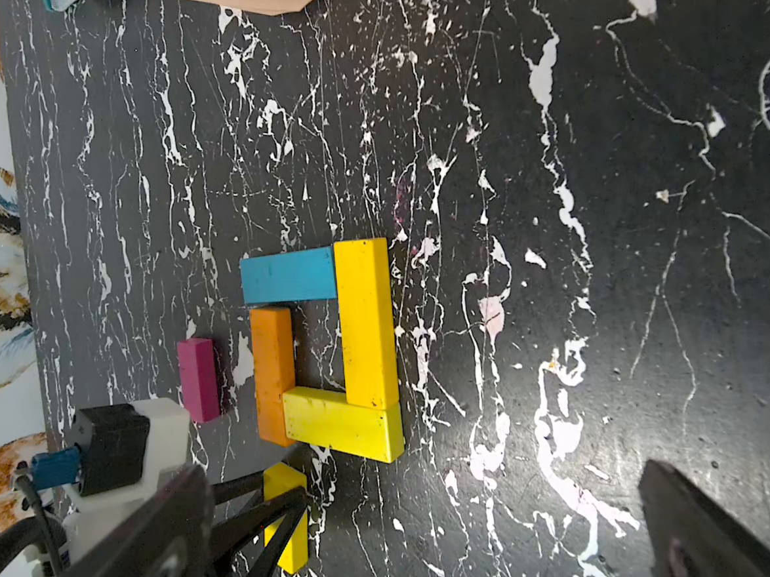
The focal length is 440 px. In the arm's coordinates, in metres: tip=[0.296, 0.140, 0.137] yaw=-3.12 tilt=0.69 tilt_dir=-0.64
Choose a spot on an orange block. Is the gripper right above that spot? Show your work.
Orange block: at (271, 319)
Spot straight below the gripper: (583, 342)
Offset right in the image ≈ -0.200 m
Offset up in the image ≈ -0.016 m, ignoring height (the point only appears above the landing spot because of the viewpoint)
Image right, in the arm's axes = (cos(yaw), sin(yaw)) = (cos(-3.12), sin(-3.12)) = (-1.000, -0.022)
Image up, in the arm's axes = (-sin(yaw), cos(yaw)) = (0.022, -1.000)
Move = offset right · image right + offset up · image up = -0.200 · (-1.000, -0.022) + (-0.016) · (0.022, -1.000) = (0.200, 0.020) m
New position = tip + move = (0.296, 0.140) + (0.200, 0.020) = (0.496, 0.160) m
Length of the move = √(0.200² + 0.020²) = 0.201 m
Lined up (within 0.02 m)? 0.201 ≥ 0.02, so no
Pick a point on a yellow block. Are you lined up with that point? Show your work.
Yellow block: at (341, 425)
Spot straight below the gripper: (583, 342)
Offset right in the image ≈ -0.137 m
Offset up in the image ≈ -0.067 m
Image right, in the arm's axes = (cos(yaw), sin(yaw)) = (cos(-3.12), sin(-3.12)) = (-1.000, -0.022)
Image up, in the arm's axes = (-sin(yaw), cos(yaw)) = (0.022, -1.000)
Move = offset right · image right + offset up · image up = -0.137 · (-1.000, -0.022) + (-0.067) · (0.022, -1.000) = (0.136, 0.070) m
New position = tip + move = (0.296, 0.140) + (0.136, 0.070) = (0.432, 0.210) m
Length of the move = √(0.136² + 0.070²) = 0.153 m
Lined up (within 0.02 m)? 0.153 ≥ 0.02, so no
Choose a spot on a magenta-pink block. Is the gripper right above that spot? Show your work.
Magenta-pink block: at (197, 363)
Spot straight below the gripper: (583, 342)
Offset right in the image ≈ -0.291 m
Offset up in the image ≈ -0.061 m
Image right, in the arm's axes = (cos(yaw), sin(yaw)) = (cos(-3.12), sin(-3.12)) = (-1.000, -0.022)
Image up, in the arm's axes = (-sin(yaw), cos(yaw)) = (0.022, -1.000)
Move = offset right · image right + offset up · image up = -0.291 · (-1.000, -0.022) + (-0.061) · (0.022, -1.000) = (0.290, 0.067) m
New position = tip + move = (0.296, 0.140) + (0.290, 0.067) = (0.586, 0.207) m
Length of the move = √(0.290² + 0.067²) = 0.298 m
Lined up (within 0.02 m)? 0.298 ≥ 0.02, so no
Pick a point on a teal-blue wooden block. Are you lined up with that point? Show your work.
Teal-blue wooden block: at (288, 275)
Spot straight below the gripper: (583, 342)
Offset right in the image ≈ -0.182 m
Offset up in the image ≈ 0.014 m
Image right, in the arm's axes = (cos(yaw), sin(yaw)) = (cos(-3.12), sin(-3.12)) = (-1.000, -0.022)
Image up, in the arm's axes = (-sin(yaw), cos(yaw)) = (0.022, -1.000)
Move = offset right · image right + offset up · image up = -0.182 · (-1.000, -0.022) + 0.014 · (0.022, -1.000) = (0.182, -0.010) m
New position = tip + move = (0.296, 0.140) + (0.182, -0.010) = (0.478, 0.130) m
Length of the move = √(0.182² + (-0.010)²) = 0.182 m
Lined up (within 0.02 m)? 0.182 ≥ 0.02, so no
